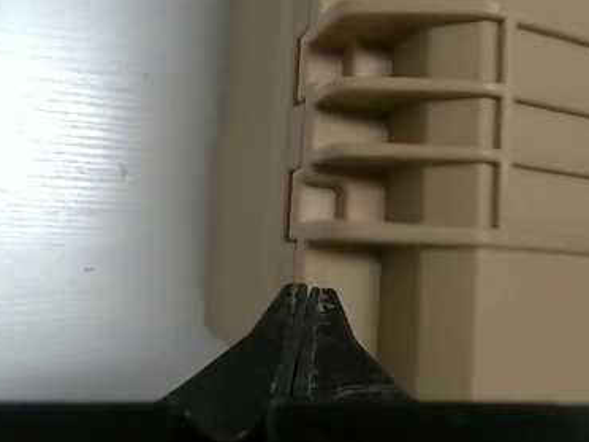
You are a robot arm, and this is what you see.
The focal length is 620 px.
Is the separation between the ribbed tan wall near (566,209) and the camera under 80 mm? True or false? false
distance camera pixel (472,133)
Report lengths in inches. 5.9 in
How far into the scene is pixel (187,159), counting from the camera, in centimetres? 34.0 cm
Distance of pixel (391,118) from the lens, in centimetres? 16.8 cm
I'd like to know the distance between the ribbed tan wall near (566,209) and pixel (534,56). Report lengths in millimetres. 41 mm
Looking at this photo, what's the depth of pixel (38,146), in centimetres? 30.9 cm
